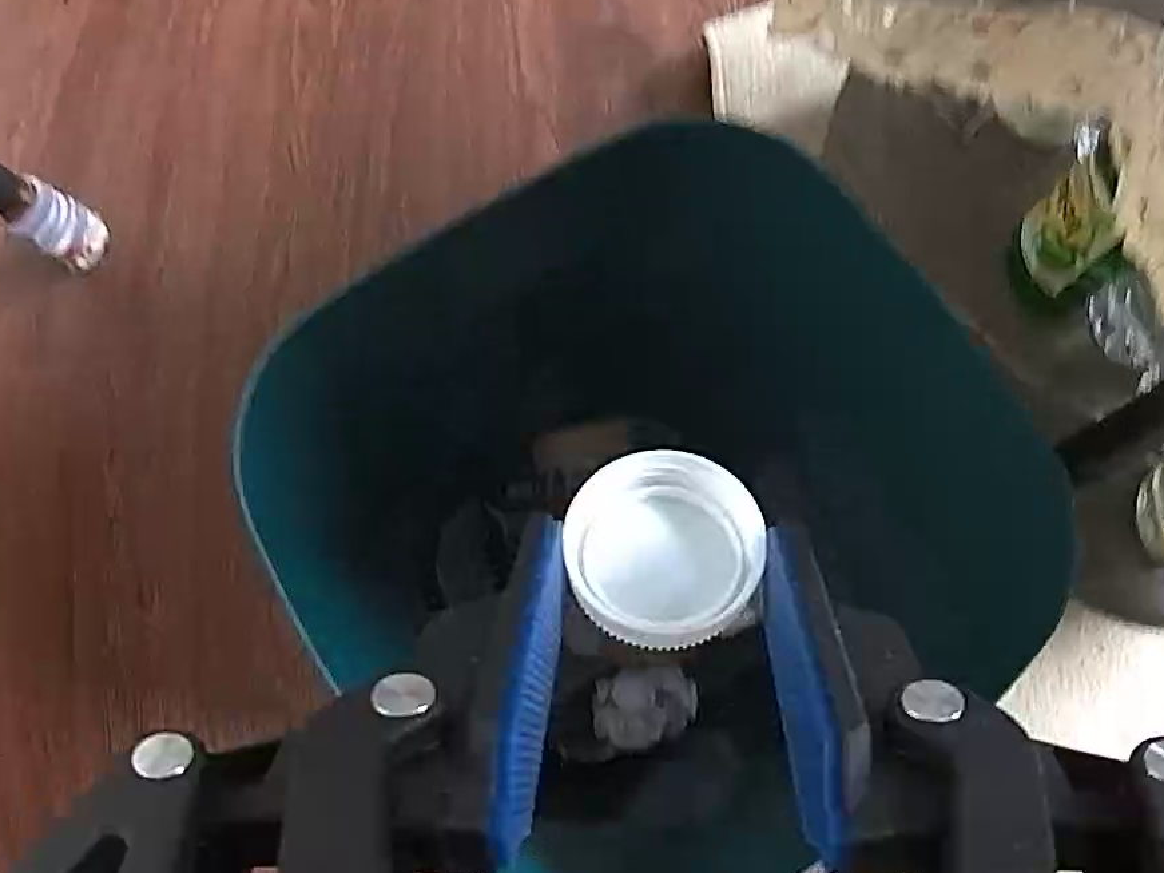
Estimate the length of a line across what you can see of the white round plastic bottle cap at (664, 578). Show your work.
Real size ≈ 3.0 cm
Opposite edges: (664, 449), (664, 649)
Size in the image = 649 - 449 = 200 px
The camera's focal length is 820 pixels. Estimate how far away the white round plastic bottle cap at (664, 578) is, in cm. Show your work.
Distance = focal length * real size / size in the image = 820 * 3.0 / 200 = 12.3 cm
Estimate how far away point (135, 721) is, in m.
0.409
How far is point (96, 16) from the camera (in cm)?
61.1
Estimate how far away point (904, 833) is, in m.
0.067
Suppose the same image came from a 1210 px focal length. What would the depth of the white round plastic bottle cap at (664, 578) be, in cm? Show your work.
Distance = focal length * real size / size in the image = 1210 * 3.0 / 200 = 18.1 cm
